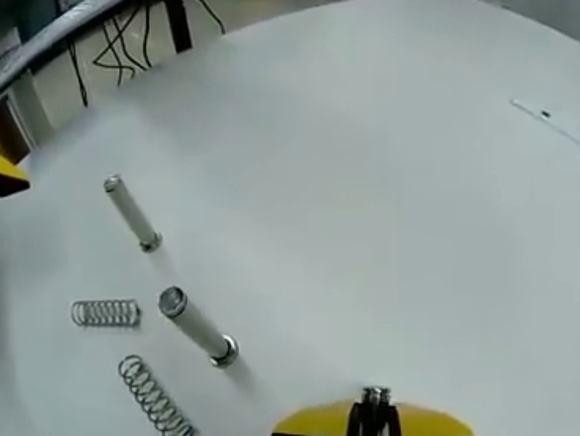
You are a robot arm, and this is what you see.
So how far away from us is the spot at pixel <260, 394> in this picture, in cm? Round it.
From the viewpoint of this photo, the spot at pixel <260, 394> is 14 cm away.

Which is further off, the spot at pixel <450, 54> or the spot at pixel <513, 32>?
Between the spot at pixel <513, 32> and the spot at pixel <450, 54>, the one that lies farther from the camera is the spot at pixel <513, 32>.

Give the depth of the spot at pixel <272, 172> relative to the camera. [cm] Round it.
From the lens, the spot at pixel <272, 172> is about 25 cm away.

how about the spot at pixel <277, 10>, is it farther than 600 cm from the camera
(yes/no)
No.

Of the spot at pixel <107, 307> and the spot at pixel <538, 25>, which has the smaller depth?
Checking the spot at pixel <107, 307> against the spot at pixel <538, 25>, the one with less depth is the spot at pixel <107, 307>.

